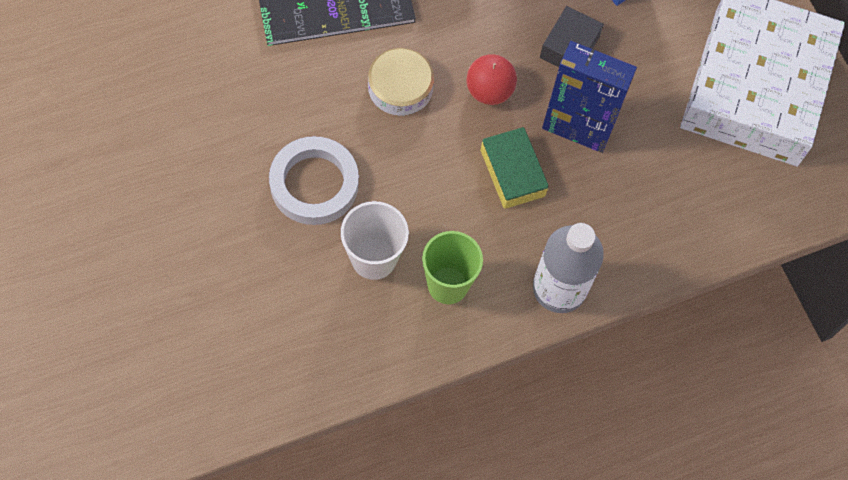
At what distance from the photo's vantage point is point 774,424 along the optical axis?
7.289ft

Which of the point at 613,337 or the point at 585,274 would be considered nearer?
the point at 585,274

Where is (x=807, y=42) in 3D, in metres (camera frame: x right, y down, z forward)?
(0.498, -0.256, 1.670)

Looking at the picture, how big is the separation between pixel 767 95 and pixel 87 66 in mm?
878

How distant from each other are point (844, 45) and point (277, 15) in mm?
830

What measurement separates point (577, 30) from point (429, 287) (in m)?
0.411

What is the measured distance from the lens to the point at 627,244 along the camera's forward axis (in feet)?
5.308

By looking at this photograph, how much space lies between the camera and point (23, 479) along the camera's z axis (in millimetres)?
1475

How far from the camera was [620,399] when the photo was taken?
7.304 feet

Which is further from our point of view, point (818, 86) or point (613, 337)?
point (613, 337)

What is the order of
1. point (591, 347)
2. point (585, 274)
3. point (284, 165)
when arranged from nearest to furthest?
point (585, 274)
point (284, 165)
point (591, 347)

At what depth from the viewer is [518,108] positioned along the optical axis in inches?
66.28

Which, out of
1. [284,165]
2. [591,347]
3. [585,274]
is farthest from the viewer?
[591,347]

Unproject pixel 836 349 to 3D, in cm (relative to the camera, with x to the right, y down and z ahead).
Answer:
(73.0, 19.4, 227.8)

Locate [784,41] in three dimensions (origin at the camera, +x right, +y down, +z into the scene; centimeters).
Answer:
(46.8, -25.7, 166.9)

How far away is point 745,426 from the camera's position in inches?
87.32

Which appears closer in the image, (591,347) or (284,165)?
(284,165)

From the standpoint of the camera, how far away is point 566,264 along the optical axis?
4.792 feet

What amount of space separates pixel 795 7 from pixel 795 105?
146 millimetres

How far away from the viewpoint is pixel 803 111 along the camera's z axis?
1.631 meters

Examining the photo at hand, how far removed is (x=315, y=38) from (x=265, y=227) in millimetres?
278

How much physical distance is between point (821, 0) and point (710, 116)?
40.4 cm

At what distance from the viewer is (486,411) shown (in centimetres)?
220.8
